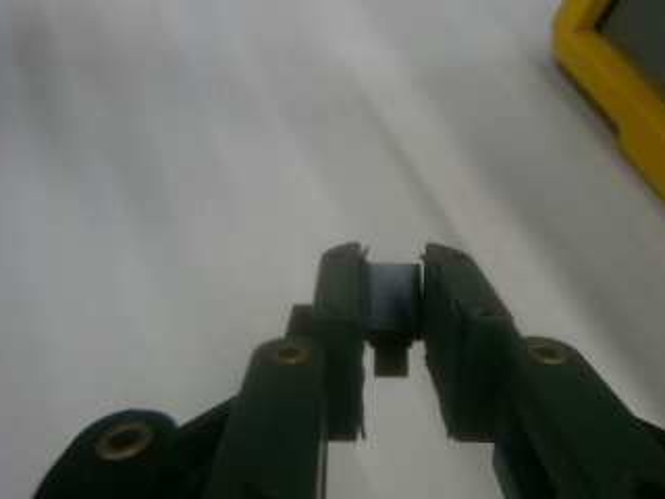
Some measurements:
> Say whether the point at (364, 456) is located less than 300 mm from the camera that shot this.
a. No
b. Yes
b
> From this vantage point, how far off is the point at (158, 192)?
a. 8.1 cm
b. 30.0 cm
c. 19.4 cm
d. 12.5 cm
c
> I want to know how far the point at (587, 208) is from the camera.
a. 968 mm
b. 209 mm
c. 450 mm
b
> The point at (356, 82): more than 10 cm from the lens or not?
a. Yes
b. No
a
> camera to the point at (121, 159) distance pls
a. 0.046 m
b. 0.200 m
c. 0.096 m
b
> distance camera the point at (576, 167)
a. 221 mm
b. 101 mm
a
